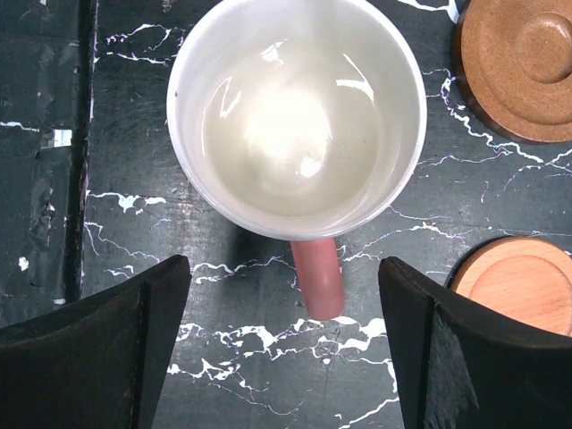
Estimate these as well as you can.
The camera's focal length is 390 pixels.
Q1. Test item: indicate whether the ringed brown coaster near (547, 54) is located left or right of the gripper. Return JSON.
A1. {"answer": "right"}

